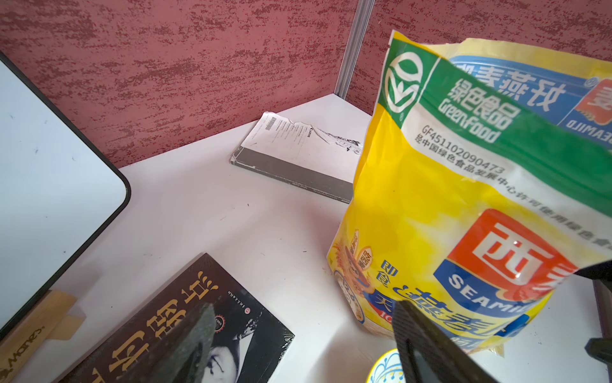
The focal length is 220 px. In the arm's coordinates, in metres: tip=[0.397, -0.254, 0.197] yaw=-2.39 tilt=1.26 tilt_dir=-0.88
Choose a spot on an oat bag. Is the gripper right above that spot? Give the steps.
Oat bag: at (479, 212)
Going straight down, the gripper lands at: (273, 372)
Offset right in the image ≈ 0.095 m
Offset up in the image ≈ 0.044 m
Image right, in the arm's axes = (cos(yaw), sin(yaw)) = (cos(-2.39), sin(-2.39)) = (-0.731, -0.683)
Image up, in the arm's axes = (-sin(yaw), cos(yaw)) = (0.683, -0.731)
Move = offset right × image right + offset up × image up = 0.095 × (-0.731, -0.683) + 0.044 × (0.683, -0.731) = (-0.039, -0.097) m
Target = tip + move = (0.397, -0.254) + (-0.039, -0.097) = (0.358, -0.351) m
Distance to move = √((-0.039)² + (-0.097)²) = 0.105 m
Lined up (within 0.02 m)? 0.105 ≥ 0.02, so no
